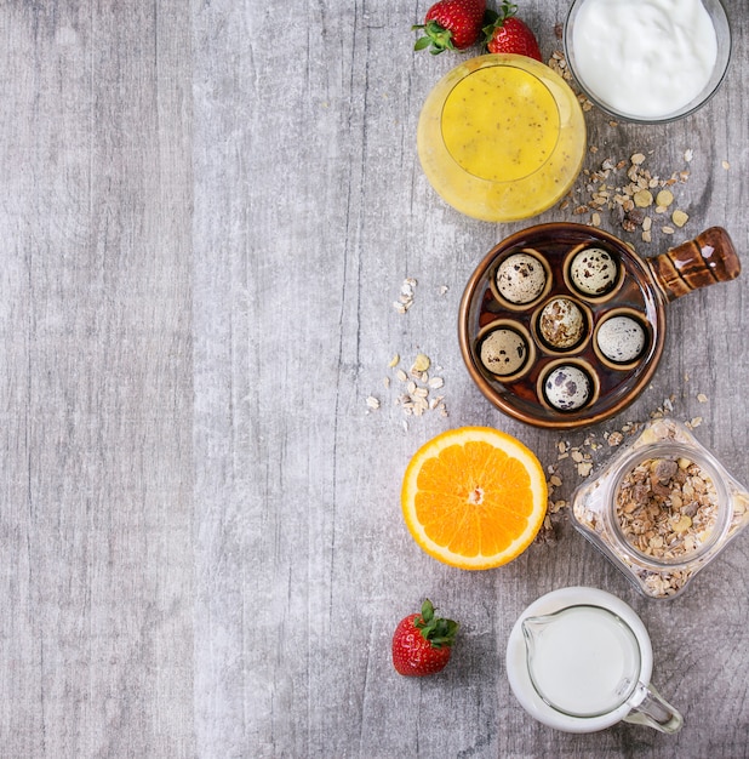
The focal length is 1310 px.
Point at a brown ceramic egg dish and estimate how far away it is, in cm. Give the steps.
Pixel: (581, 354)
Opposite edges: (515, 235), (607, 417)
Size in pixels = √((607 − 515)² + (417 − 235)²) = 204 px
Physical size ≈ 10.4 cm
Depth = focal length × physical size / size in pixels = 1310 × 10.4 / 204 = 66.8 cm
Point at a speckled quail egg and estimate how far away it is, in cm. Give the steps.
Pixel: (521, 278)
Opposite edges: (512, 302), (530, 255)
Size in pixels = √((530 − 512)² + (302 − 255)²) = 50 px
Physical size ≈ 2.6 cm
Depth = focal length × physical size / size in pixels = 1310 × 2.6 / 50 = 68.1 cm
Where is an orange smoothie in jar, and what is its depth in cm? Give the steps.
Pixel: (501, 137)
Opposite edges: (418, 148), (584, 126)
Size in pixels = √((584 − 418)² + (148 − 126)²) = 167 px
Physical size ≈ 8.4 cm
Depth = focal length × physical size / size in pixels = 1310 × 8.4 / 167 = 65.9 cm
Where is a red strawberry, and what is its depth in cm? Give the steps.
Pixel: (423, 643)
Opposite edges: (404, 673), (439, 617)
Size in pixels = √((439 − 404)² + (673 − 617)²) = 66 px
Physical size ≈ 3.4 cm
Depth = focal length × physical size / size in pixels = 1310 × 3.4 / 66 = 67.5 cm
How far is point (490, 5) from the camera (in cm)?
70.5
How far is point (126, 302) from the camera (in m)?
0.71
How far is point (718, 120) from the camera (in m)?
0.70
